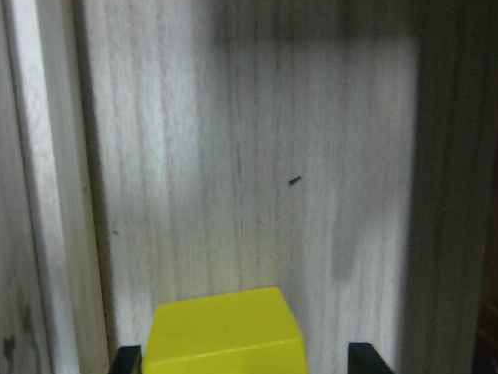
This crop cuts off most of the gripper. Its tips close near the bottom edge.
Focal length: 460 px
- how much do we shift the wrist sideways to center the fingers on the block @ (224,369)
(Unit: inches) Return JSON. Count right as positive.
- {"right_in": -0.3}
